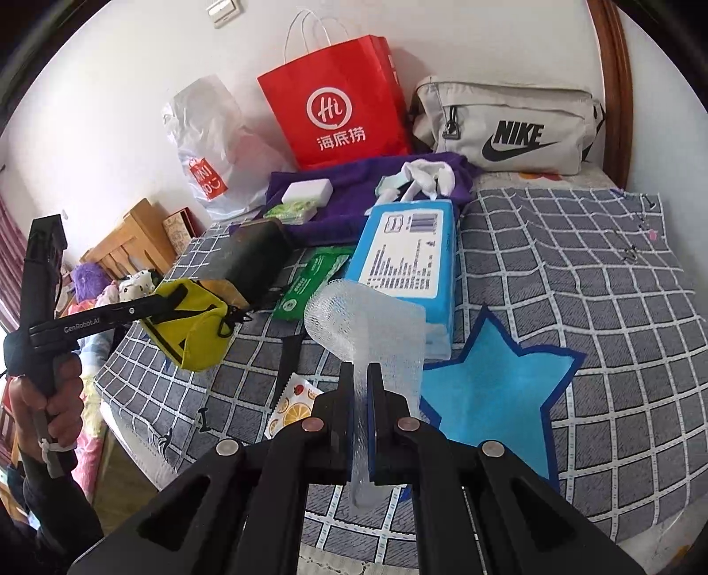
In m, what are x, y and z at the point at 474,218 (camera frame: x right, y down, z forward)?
(0.150, -0.108, 0.324)

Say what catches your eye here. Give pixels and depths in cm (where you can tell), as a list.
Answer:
- white rectangular sponge block (308, 191): 44.1 cm
- grey Nike pouch bag (509, 128): 32.8 cm
- grey checked blanket (598, 274)
- green-patterned packet (294, 208): 39.8 cm
- thin white foam net sleeve (367, 327)

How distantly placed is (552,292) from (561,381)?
8.8 cm

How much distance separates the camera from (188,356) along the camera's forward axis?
19.2 centimetres

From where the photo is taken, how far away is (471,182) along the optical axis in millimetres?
356

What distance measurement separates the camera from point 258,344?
0.288 metres

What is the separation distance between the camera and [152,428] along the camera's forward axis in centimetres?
23.5

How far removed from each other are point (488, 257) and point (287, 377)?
24.4 centimetres

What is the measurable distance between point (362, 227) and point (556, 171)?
372 mm

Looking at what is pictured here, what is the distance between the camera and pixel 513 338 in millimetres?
204

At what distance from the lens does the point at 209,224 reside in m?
0.849

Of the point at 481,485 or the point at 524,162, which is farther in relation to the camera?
the point at 524,162

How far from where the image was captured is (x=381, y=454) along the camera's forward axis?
2.61 inches

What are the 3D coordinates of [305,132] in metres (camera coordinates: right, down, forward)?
(-0.104, -0.327, 0.447)

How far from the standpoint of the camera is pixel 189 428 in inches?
9.07

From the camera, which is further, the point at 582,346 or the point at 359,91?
the point at 359,91

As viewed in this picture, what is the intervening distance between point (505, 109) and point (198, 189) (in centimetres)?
64.3
